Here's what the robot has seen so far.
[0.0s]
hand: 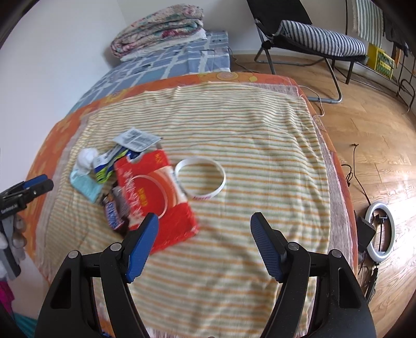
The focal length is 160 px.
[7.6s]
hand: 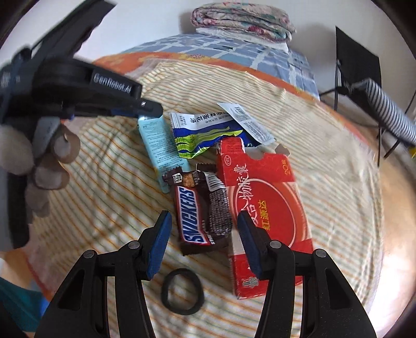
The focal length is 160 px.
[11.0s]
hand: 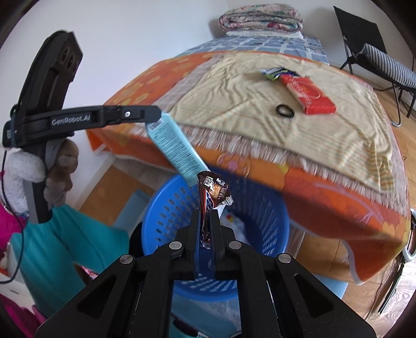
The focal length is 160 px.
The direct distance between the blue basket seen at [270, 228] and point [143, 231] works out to 242 mm.
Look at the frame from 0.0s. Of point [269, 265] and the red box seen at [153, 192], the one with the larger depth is the red box seen at [153, 192].
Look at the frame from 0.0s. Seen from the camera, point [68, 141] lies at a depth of 392 mm.
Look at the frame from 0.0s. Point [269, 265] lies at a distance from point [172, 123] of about 278 mm.
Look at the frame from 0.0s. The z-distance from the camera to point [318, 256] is 62 mm.
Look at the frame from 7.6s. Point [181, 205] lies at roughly 127 mm from the camera.
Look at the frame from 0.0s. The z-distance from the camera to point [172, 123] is 289 mm.
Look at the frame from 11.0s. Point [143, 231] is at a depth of 257 mm.
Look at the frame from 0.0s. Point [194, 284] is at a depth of 148 mm.
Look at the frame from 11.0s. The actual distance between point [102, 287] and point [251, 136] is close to 259 mm.
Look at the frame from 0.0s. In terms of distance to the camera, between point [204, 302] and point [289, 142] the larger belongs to point [289, 142].
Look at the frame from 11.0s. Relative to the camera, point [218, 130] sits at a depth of 276 mm.
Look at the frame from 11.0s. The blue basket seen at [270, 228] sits 286 mm from the camera.
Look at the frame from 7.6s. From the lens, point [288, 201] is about 132 mm away.
